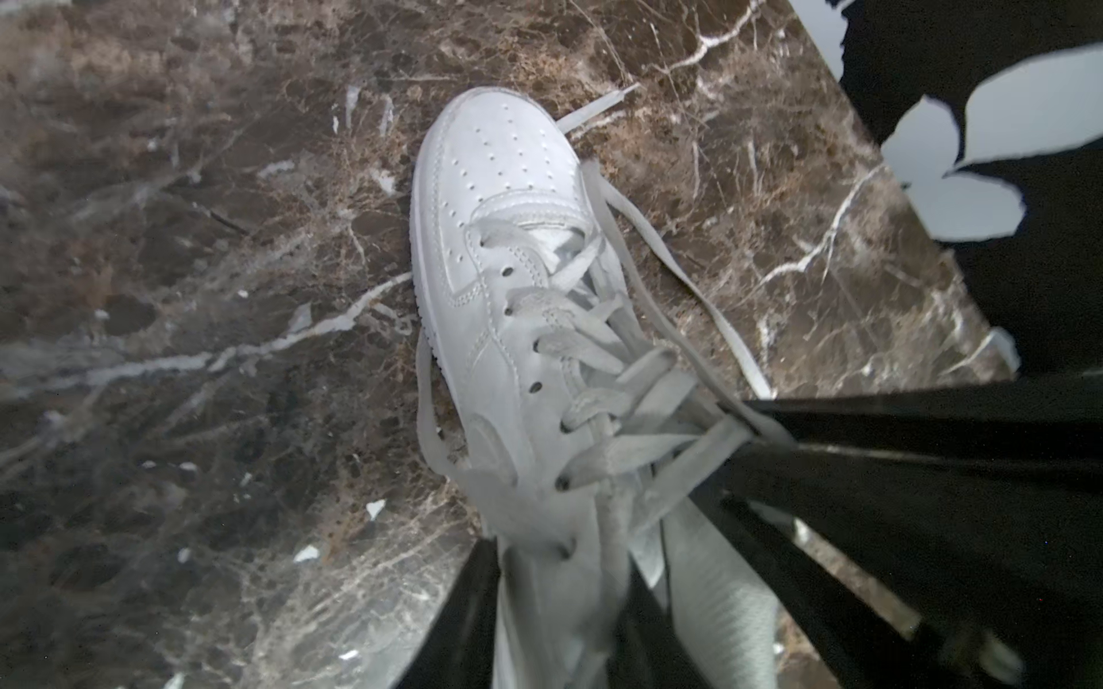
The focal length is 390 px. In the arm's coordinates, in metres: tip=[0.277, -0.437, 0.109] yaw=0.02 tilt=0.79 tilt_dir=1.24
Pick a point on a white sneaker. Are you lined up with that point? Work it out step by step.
White sneaker: pixel (576, 400)
Where the gripper would land if lowered straight down: (542, 552)
Error right in the picture ≈ 0.008 m
Error up in the picture ≈ 0.035 m
Picture right, in the arm's axes = (cos(yaw), sin(yaw)) = (cos(0.02), sin(0.02)) = (1.000, 0.020)
Picture up, in the arm's axes = (-sin(yaw), cos(yaw)) = (-0.020, 1.000)
Move = error right × picture right + error up × picture up = 0.008 × (1.000, 0.020) + 0.035 × (-0.020, 1.000) = (0.007, 0.035) m
New position = tip + move = (0.277, -0.437) + (0.007, 0.035) = (0.284, -0.402) m
Distance to move = √(0.007² + 0.035²) = 0.036 m
Lined up (within 0.02 m)? 0.036 ≥ 0.02, so no
